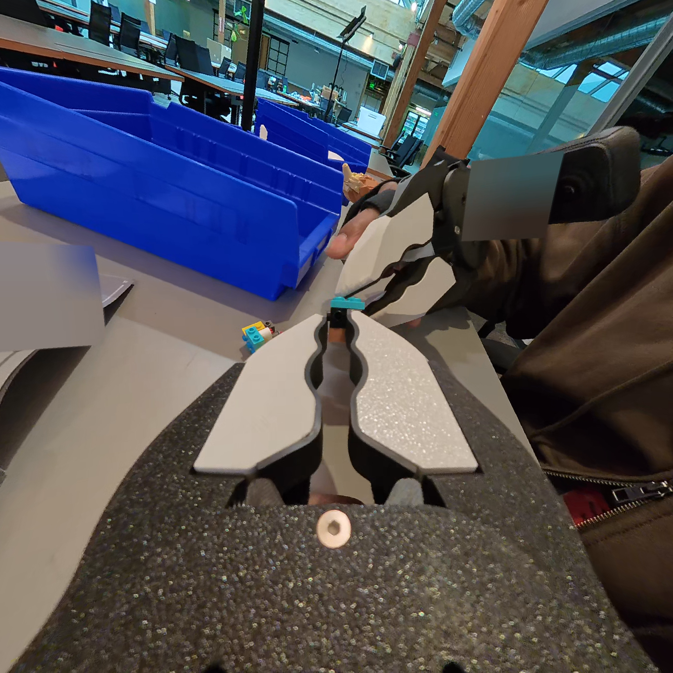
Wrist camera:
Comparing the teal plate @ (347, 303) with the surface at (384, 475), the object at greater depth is the teal plate @ (347, 303).
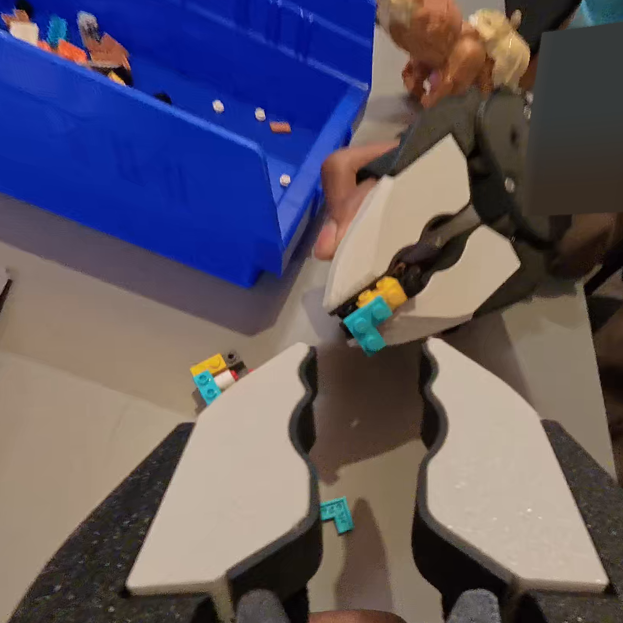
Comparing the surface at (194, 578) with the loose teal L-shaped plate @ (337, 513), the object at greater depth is the loose teal L-shaped plate @ (337, 513).
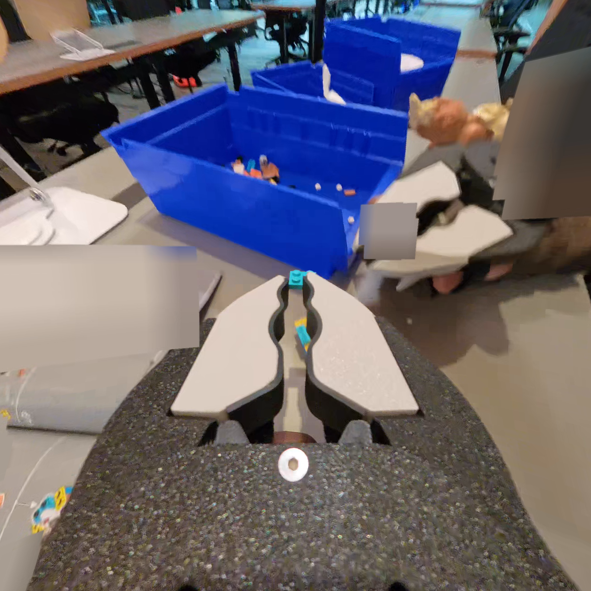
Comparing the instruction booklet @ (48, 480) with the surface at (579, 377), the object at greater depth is the surface at (579, 377).
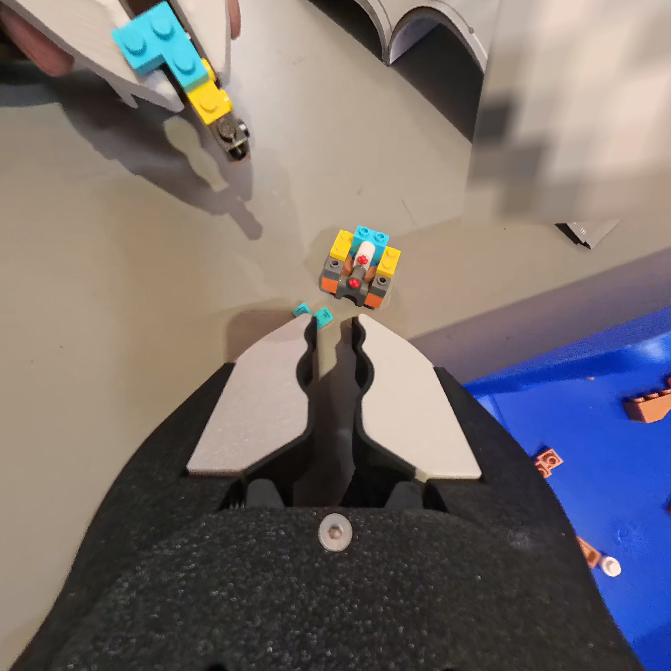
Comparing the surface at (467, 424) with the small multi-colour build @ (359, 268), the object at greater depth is the small multi-colour build @ (359, 268).
